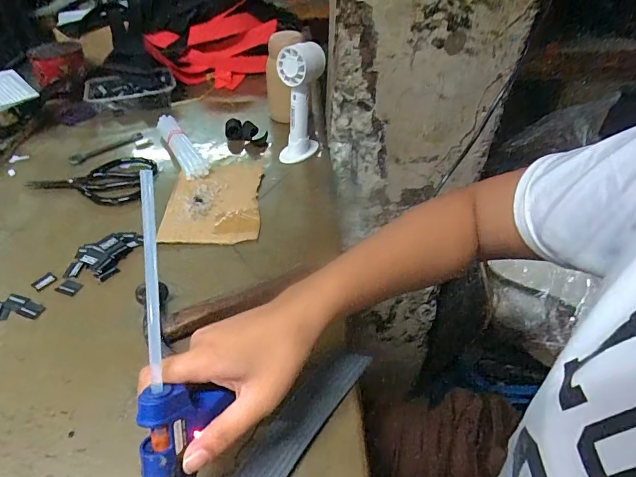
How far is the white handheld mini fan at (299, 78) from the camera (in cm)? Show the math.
Opposite edges: (300, 42), (300, 162)
Real size ≈ 17.4 cm
Size in pixels = 162 - 42 = 120 px
Focal length ≈ 420 px
Depth = focal length · real size / size in pixels = 420 · 17.4 / 120 = 60.9 cm
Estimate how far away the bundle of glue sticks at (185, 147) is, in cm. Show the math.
Opposite edges: (158, 118), (203, 177)
Real size ≈ 11.7 cm
Size in pixels = √((203 - 158)² + (177 - 118)²) = 74 px
Depth = focal length · real size / size in pixels = 420 · 11.7 / 74 = 66.4 cm
